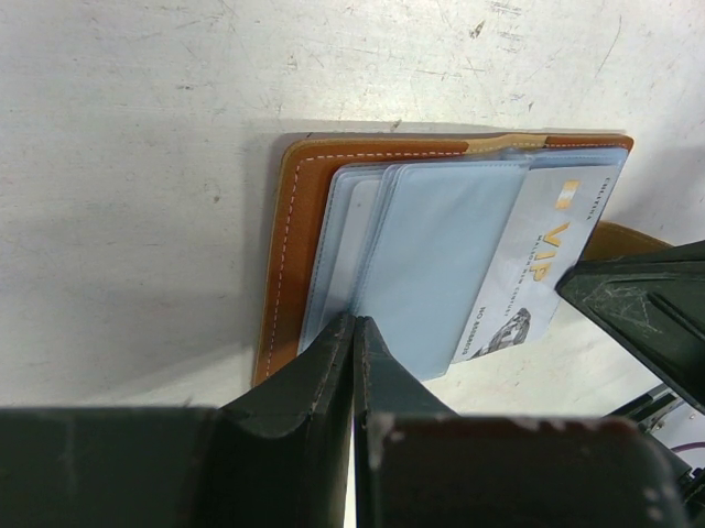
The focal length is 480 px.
Which one's further back, the point at [235, 97] or the point at [426, 314]? Return JSON.
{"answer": "point at [426, 314]"}
Figure out whether the point at [58, 361] or the point at [599, 399] is nearer the camera. Return JSON.
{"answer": "point at [58, 361]"}
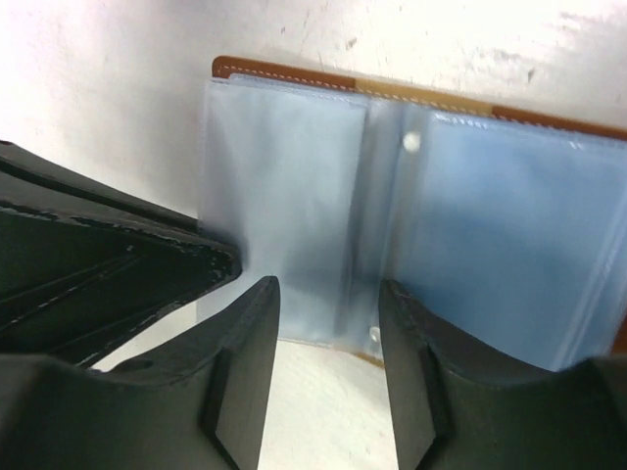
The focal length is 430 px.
Which one's further back, the point at [285, 101] or the point at [473, 68]? Return JSON.
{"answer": "point at [285, 101]"}
Figure out whether the point at [178, 255] or the point at [543, 172] is nearer the camera. Return JSON.
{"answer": "point at [543, 172]"}
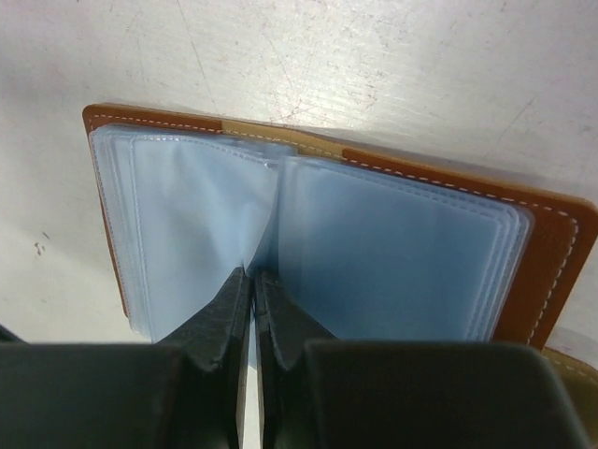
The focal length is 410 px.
Which one's further back, the point at [38, 90] or the point at [362, 330]? Return JSON.
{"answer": "point at [38, 90]"}
Figure out whether the point at [586, 311] or the point at [524, 64] is nearer the camera. Return JSON.
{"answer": "point at [524, 64]"}
